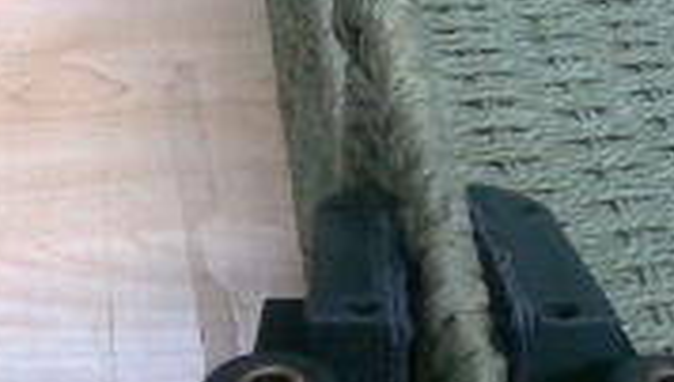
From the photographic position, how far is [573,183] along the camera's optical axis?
0.699 feet

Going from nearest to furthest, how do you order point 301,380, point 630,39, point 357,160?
point 301,380 → point 357,160 → point 630,39

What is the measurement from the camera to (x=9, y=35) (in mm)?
248

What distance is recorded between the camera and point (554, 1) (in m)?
0.247

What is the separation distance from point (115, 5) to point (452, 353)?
0.676ft

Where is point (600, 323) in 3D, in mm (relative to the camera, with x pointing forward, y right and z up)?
(78, 25, -13)

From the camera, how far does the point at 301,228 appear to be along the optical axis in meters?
0.199

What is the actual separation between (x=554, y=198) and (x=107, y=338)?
4.57 inches

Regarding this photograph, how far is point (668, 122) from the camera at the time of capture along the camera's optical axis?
0.227 meters

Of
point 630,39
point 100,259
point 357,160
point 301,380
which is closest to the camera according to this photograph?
point 301,380

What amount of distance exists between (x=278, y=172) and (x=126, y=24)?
0.236 ft

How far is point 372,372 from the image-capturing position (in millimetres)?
79

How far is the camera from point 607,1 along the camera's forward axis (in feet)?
0.821

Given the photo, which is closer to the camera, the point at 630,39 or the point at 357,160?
the point at 357,160

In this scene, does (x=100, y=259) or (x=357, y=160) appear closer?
(x=357, y=160)

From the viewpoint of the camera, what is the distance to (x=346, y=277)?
0.280 feet

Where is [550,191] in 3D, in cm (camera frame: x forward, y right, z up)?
(21.1, 5.5, 0.0)

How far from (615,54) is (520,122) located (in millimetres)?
41

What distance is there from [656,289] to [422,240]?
128mm

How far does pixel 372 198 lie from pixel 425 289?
0.019m

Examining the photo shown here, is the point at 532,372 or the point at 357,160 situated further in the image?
the point at 357,160

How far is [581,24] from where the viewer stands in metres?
0.244

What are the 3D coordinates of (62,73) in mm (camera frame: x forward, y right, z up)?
(240, -79, 34)
